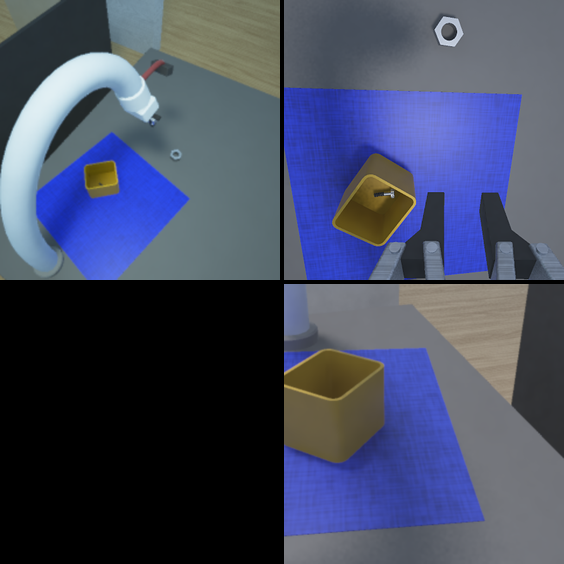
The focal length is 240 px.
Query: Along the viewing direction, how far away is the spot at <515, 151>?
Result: 452 mm
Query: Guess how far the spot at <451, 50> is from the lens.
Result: 383 mm
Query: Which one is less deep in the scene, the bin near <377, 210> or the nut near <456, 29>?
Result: the nut
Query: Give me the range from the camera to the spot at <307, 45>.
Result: 364 mm
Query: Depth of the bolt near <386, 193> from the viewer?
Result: 436 mm
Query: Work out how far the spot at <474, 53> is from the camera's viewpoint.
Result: 387 mm
